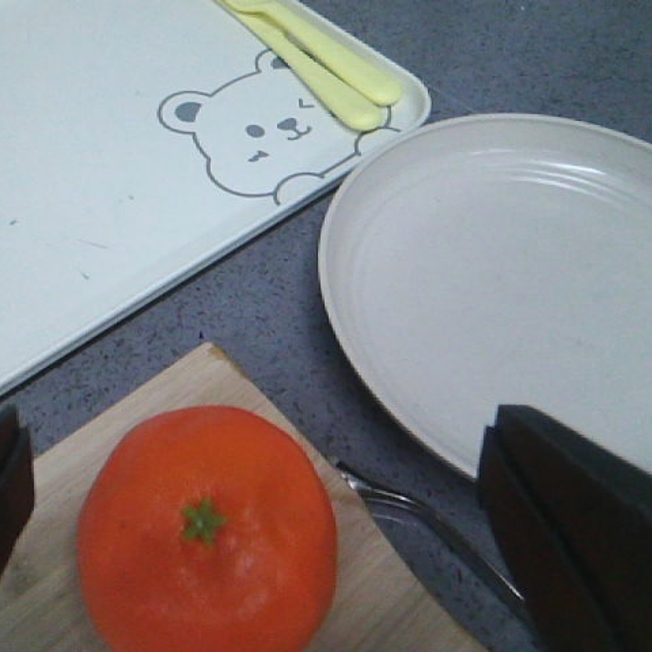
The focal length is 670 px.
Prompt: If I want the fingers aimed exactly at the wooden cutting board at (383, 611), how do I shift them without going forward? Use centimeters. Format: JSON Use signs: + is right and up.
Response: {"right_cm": 3.9, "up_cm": -8.7}

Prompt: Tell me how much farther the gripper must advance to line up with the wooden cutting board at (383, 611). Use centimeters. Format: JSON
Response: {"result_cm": 5.8}

